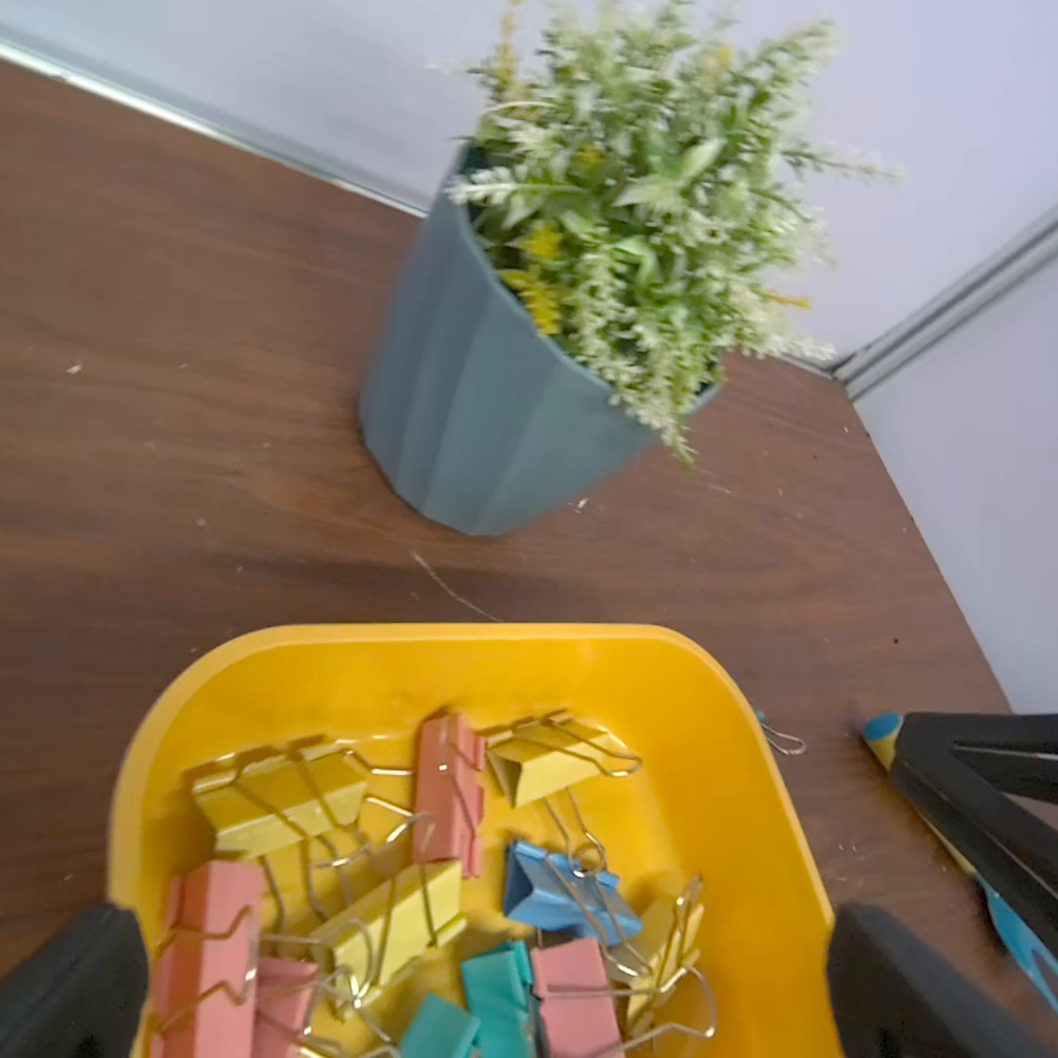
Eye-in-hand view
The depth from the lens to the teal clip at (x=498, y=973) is 9.4 inches.
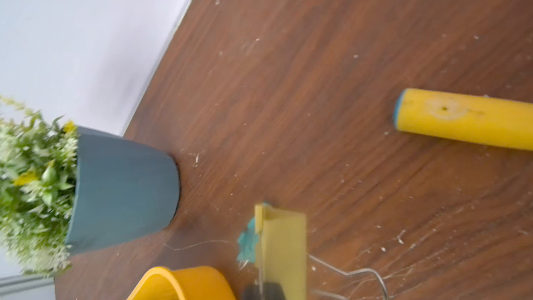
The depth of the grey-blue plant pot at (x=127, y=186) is 10.7 inches.
